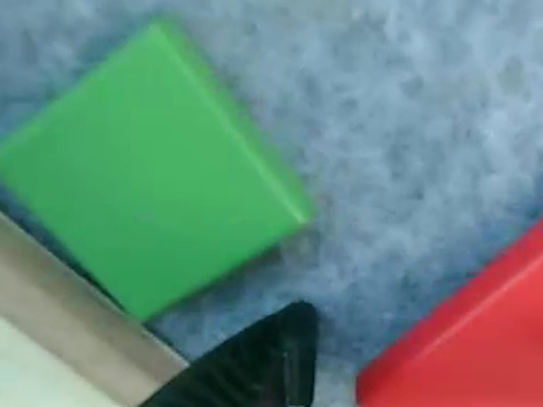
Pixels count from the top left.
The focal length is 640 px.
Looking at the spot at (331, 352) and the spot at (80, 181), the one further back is the spot at (331, 352).
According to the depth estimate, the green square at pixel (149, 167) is 9.5cm from the camera.
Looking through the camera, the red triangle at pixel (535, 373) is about 10.3cm away.
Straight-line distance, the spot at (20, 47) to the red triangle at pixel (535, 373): 9.5cm.
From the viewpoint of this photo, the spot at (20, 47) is 9.8cm away.
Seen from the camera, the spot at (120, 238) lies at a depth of 10.1cm.
